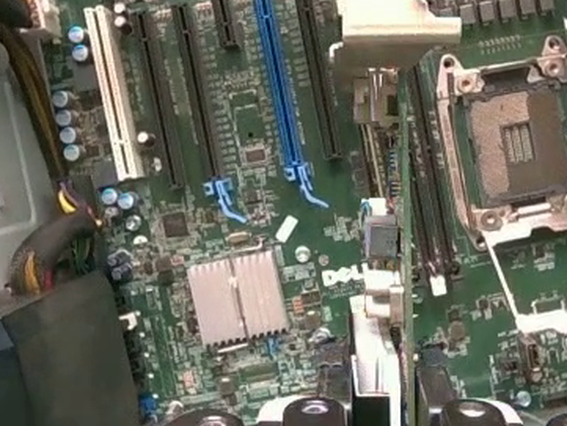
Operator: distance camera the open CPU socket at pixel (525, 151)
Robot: 309 mm.
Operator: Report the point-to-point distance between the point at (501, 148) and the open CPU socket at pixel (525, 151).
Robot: 13 mm.
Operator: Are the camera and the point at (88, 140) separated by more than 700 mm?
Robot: No.
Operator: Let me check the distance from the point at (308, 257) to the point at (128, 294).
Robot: 95 mm.
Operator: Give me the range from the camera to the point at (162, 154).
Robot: 316 mm.
